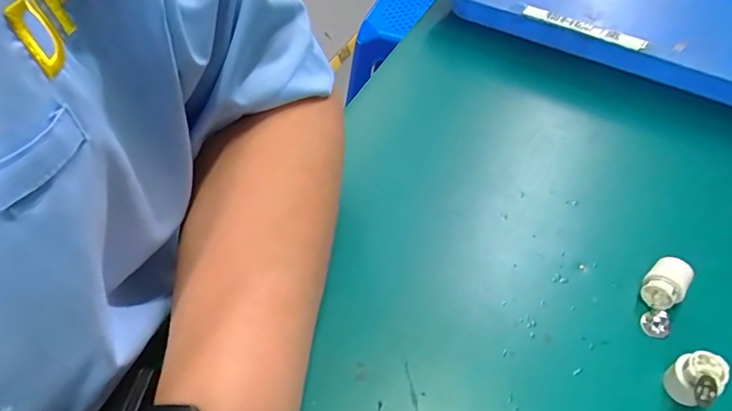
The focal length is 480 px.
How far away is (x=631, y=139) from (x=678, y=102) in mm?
61

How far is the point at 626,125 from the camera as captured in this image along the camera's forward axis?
0.390 m

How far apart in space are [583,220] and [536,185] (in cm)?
3.9

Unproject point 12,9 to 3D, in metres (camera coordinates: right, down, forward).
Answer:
(-0.095, -0.052, 0.129)

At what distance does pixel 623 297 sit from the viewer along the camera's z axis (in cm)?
28.9

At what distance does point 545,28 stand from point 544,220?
195mm

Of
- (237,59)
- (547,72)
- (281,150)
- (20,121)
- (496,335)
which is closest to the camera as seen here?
(20,121)

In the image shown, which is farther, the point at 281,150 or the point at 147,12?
the point at 281,150

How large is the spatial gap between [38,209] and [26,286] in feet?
0.077

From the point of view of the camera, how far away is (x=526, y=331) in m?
0.277

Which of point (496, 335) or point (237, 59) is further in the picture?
point (496, 335)

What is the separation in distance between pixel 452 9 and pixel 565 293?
0.306 meters

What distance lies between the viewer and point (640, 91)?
40.8 cm

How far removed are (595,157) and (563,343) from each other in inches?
6.19

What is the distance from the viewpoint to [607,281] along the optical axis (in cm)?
29.5

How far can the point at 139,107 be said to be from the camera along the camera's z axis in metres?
0.198

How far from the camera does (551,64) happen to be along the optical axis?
44.1 cm

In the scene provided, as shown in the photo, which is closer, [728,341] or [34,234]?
[34,234]

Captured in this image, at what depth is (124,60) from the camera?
0.604 feet

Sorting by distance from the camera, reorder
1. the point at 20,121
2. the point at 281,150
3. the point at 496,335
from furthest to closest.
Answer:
the point at 496,335
the point at 281,150
the point at 20,121

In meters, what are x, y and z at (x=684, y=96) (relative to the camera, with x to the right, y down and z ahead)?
(0.262, -0.090, 0.397)

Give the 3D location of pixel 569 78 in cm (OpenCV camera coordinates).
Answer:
(18.2, -11.4, 43.1)

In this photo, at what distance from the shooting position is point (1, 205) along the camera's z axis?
0.134 meters
